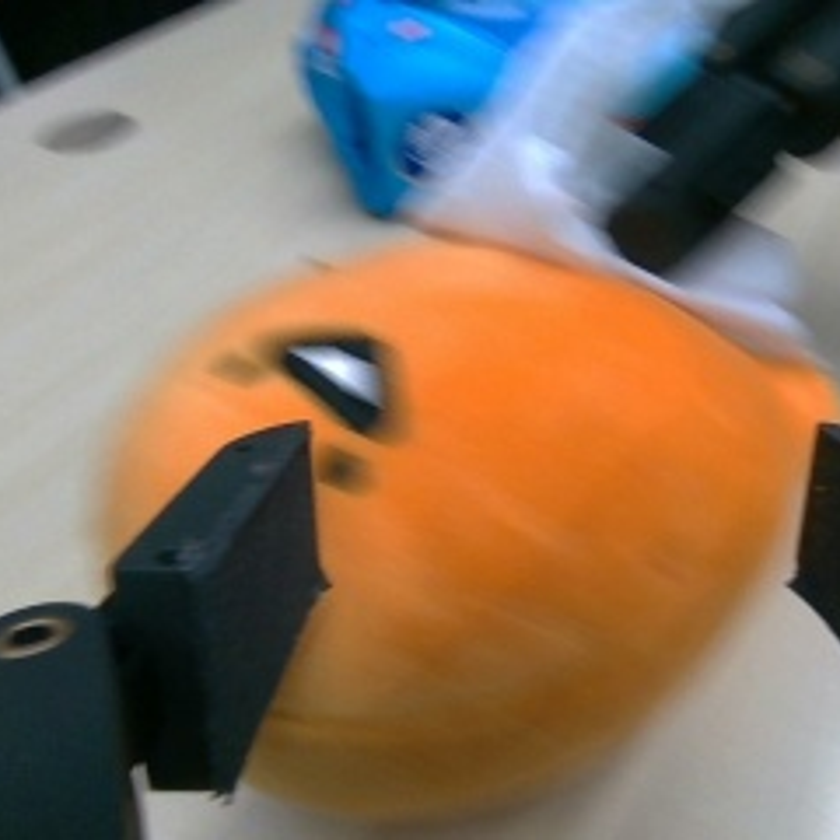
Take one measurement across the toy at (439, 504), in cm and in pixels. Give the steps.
Actual span ≈ 9.9 cm
Opposite edges: (300, 796), (554, 266)
Apparent span = √((554 - 300)² + (796 - 266)²) = 588 px
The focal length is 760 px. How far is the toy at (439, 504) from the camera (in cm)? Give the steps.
Depth = focal length × actual span / apparent span = 760 × 9.9 / 588 = 12.8 cm
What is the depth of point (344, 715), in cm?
10.2
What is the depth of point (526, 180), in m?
0.143
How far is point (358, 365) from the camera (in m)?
0.130
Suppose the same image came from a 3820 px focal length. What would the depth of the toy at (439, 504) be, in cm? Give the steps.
Depth = focal length × actual span / apparent span = 3820 × 9.9 / 588 = 64.3 cm
